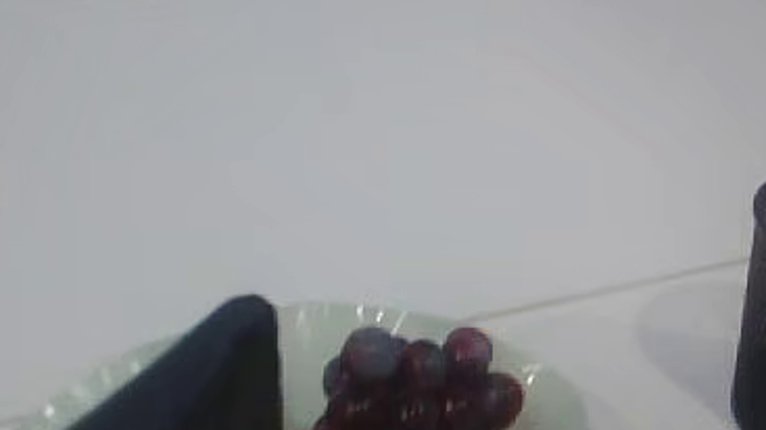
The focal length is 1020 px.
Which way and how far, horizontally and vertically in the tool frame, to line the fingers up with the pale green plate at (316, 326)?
The sideways and vertical offset from the gripper's axis to the pale green plate at (316, 326) is 3.4in left and 6.4in down.
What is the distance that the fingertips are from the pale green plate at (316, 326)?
The fingertips are 12.3in from the pale green plate at (316, 326).
